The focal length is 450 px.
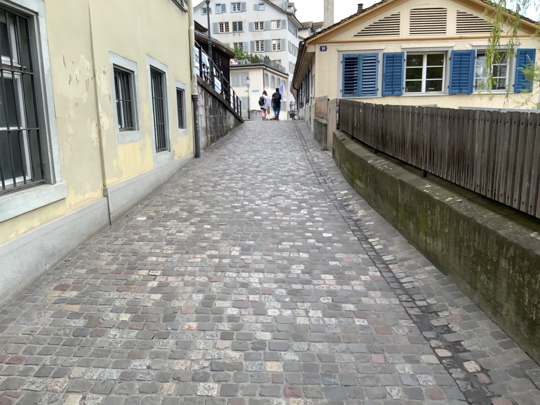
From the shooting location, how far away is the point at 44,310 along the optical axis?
2.99 metres

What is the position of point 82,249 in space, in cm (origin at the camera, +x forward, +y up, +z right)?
(414, -42, -167)

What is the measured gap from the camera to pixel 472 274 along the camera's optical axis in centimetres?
307

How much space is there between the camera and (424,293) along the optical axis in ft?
10.8

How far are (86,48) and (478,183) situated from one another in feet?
12.5

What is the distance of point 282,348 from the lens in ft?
8.58

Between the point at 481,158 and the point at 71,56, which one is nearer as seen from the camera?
the point at 481,158

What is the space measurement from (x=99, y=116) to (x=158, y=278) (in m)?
2.29

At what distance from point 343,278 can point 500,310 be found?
1171 millimetres

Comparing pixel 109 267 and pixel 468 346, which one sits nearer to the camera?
pixel 468 346

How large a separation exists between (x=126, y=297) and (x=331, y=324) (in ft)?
4.72

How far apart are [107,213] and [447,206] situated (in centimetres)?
338

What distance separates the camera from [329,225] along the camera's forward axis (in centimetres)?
497

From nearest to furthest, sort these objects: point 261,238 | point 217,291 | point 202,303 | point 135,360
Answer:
point 135,360
point 202,303
point 217,291
point 261,238

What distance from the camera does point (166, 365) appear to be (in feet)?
7.98

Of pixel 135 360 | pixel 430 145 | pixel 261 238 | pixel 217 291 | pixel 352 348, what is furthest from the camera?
pixel 261 238

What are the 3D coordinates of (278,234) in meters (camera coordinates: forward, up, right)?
(4.67, -0.32, 0.13)

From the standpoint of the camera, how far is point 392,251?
4156 mm

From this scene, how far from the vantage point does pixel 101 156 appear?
492 cm

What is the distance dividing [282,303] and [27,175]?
90.7 inches

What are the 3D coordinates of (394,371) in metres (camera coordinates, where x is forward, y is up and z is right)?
(2.42, -0.90, 0.69)

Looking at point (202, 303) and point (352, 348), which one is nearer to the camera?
point (352, 348)

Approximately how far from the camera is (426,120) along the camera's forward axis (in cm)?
407
